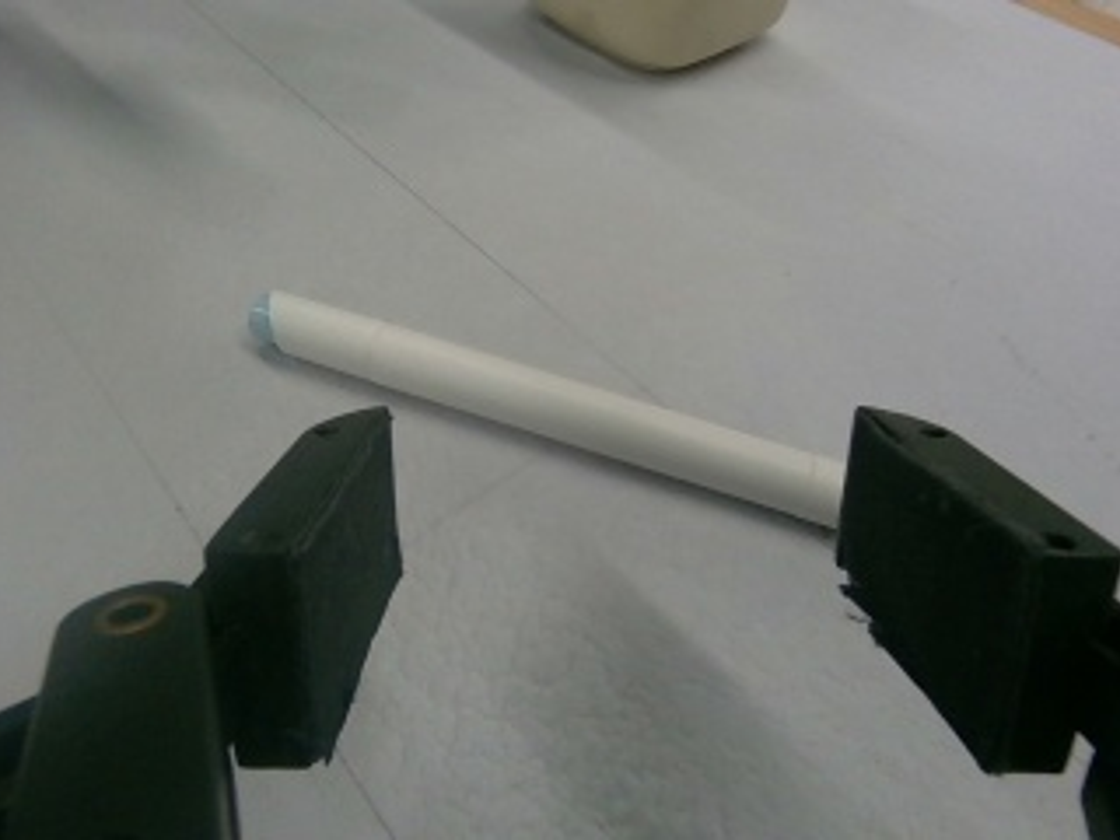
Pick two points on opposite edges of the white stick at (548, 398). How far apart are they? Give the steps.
Actual span ≈ 1.1 cm
Edges: (538, 431), (555, 378)
Span in the image = √((555 - 538)² + (431 - 378)²) = 56 px
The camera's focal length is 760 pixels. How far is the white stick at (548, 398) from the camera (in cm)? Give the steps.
Depth = focal length × actual span / span in the image = 760 × 1.1 / 56 = 14.9 cm
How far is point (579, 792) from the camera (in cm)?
11.8
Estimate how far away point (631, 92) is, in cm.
25.4
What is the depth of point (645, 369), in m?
0.175
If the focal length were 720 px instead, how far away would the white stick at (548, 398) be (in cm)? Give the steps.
Depth = focal length × actual span / span in the image = 720 × 1.1 / 56 = 14.1 cm
